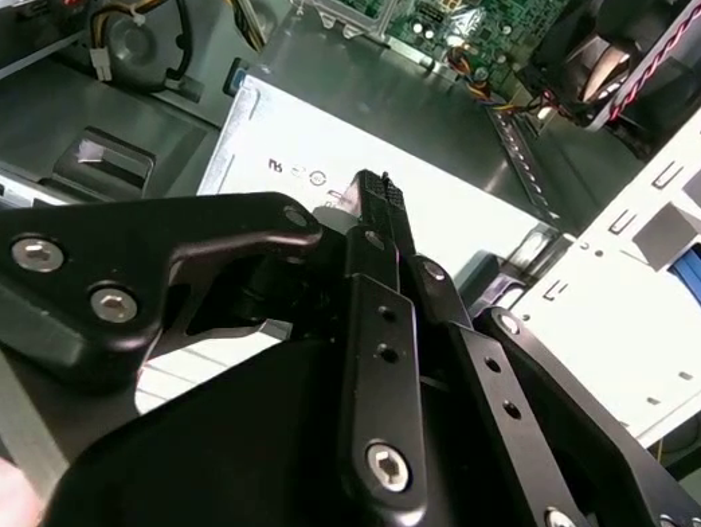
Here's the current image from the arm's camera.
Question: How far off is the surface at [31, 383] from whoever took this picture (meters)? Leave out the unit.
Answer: 0.067

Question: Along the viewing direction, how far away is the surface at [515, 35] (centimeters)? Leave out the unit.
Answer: 30.3

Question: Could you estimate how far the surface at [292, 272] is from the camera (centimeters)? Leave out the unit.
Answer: 11.4

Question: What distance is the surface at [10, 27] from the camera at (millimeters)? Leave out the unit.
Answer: 234

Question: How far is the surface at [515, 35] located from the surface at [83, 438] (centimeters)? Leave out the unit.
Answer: 31.1

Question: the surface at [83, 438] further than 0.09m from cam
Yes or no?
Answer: No

